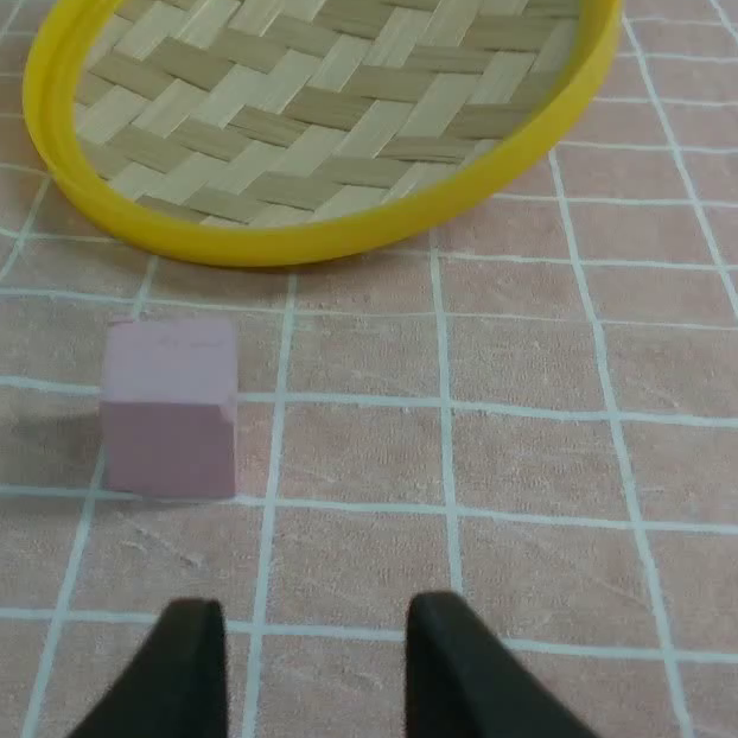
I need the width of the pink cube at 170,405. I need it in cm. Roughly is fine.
3 cm

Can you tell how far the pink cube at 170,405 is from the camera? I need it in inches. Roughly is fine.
10 in

